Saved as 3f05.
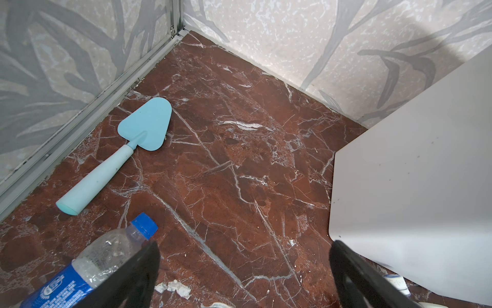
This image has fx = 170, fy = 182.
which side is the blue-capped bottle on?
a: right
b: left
b
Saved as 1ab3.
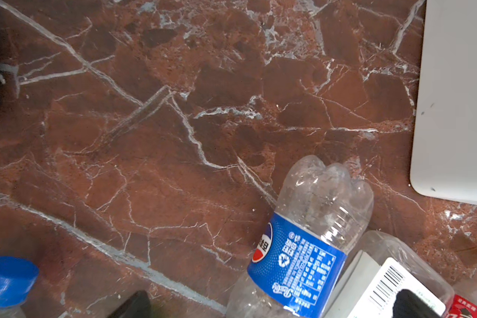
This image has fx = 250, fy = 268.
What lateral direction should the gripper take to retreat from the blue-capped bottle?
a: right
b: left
b
